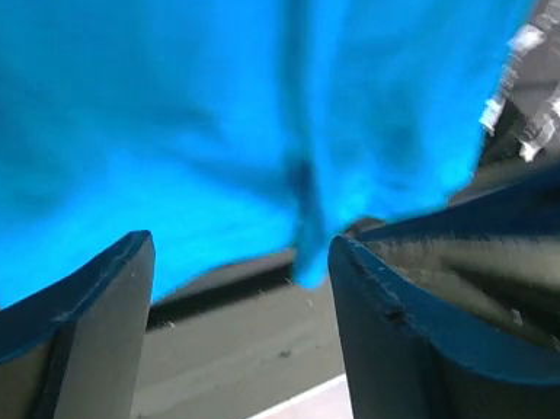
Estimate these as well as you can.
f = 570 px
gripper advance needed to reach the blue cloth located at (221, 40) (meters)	0.049
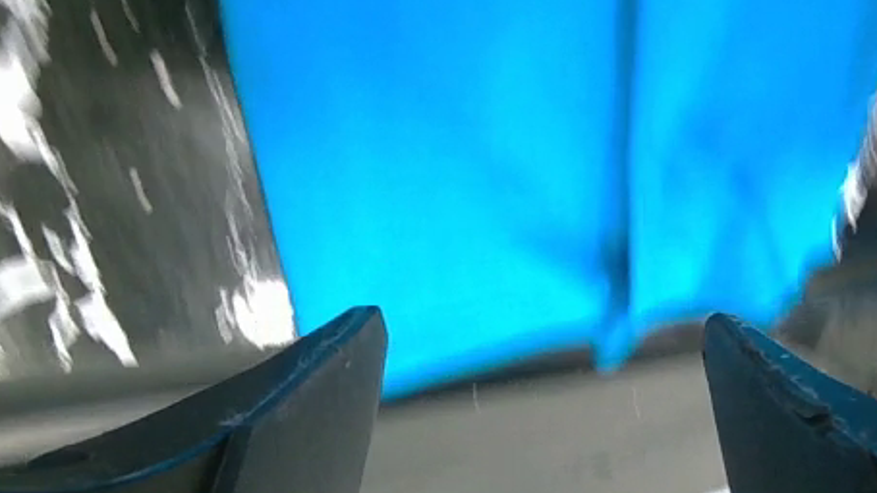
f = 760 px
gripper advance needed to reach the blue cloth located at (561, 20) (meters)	0.096
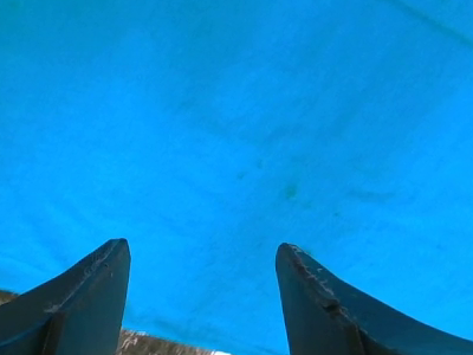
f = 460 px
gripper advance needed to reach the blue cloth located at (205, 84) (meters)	0.101
